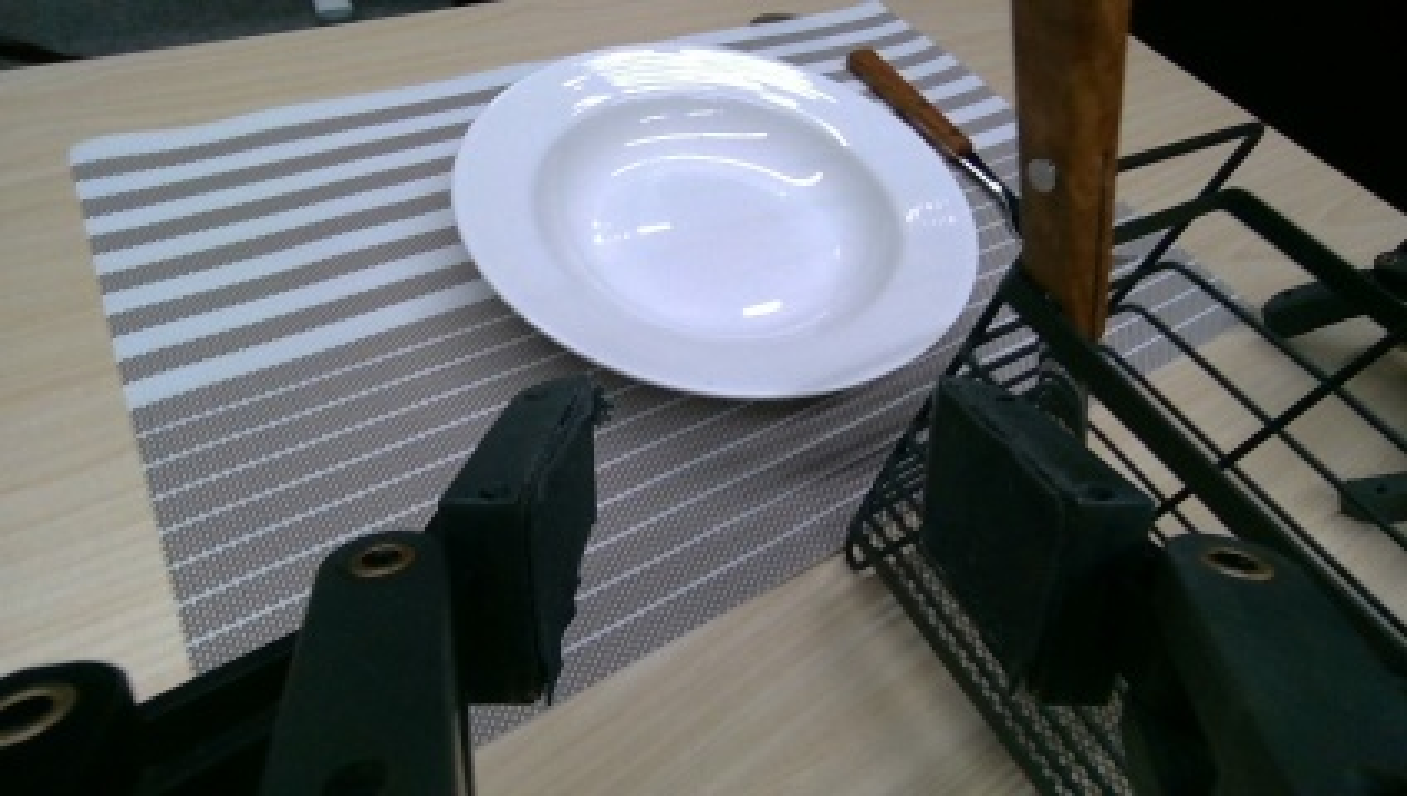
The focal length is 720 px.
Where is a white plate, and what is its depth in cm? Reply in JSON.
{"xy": [715, 220], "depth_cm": 31.9}
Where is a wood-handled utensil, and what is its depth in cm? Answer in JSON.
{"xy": [867, 64], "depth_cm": 41.0}
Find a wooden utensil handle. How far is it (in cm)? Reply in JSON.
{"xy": [1073, 31], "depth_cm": 10.1}
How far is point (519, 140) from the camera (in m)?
0.297
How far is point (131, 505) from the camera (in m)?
0.221
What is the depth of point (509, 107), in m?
0.303
